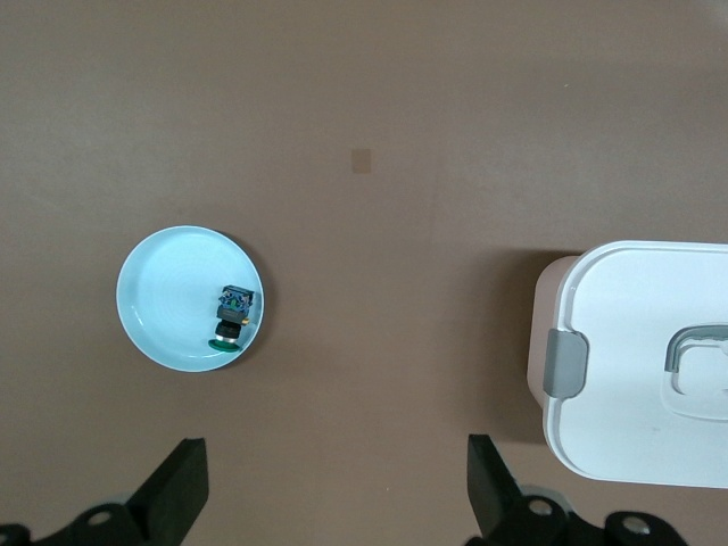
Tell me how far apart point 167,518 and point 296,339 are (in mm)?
450

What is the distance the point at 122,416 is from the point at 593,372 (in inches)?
22.63

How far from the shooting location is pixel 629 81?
1.717 feet

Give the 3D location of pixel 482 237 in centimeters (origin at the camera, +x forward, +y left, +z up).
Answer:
(54.8, -14.3, 5.1)

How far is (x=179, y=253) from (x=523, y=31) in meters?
0.498

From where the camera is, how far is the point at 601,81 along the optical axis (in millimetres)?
524

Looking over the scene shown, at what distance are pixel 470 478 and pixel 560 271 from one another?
34.8 centimetres

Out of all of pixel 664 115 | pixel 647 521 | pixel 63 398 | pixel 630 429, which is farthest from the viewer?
pixel 63 398

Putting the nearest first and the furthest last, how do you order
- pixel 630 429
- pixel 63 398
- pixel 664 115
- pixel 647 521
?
pixel 647 521 < pixel 630 429 < pixel 664 115 < pixel 63 398

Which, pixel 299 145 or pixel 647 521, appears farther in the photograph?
pixel 299 145

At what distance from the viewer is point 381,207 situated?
1.790 feet

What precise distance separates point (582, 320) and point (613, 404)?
88 millimetres

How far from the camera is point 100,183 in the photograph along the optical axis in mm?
547

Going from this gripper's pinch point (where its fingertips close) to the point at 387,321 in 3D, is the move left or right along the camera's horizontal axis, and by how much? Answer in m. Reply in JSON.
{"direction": "right", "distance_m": 0.035}

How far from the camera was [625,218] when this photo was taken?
0.543m

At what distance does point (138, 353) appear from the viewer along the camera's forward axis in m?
0.573

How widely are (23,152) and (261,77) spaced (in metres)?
0.312

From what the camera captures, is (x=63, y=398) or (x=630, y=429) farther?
(x=63, y=398)

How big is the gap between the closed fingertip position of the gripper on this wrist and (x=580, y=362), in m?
0.322

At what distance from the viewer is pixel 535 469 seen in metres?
0.583

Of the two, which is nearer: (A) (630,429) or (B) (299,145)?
(A) (630,429)

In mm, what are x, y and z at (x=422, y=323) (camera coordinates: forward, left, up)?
(562, -70, -58)

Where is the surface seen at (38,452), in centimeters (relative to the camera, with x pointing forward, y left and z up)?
(59.1, 44.6, -23.6)

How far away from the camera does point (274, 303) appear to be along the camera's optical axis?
563 millimetres

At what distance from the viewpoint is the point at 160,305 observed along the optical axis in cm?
56.1

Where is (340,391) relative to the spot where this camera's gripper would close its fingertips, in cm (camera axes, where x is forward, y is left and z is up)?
(41.1, 2.5, -8.6)

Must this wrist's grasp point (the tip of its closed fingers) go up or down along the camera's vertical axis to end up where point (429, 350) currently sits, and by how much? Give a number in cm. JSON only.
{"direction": "down", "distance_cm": 3.2}
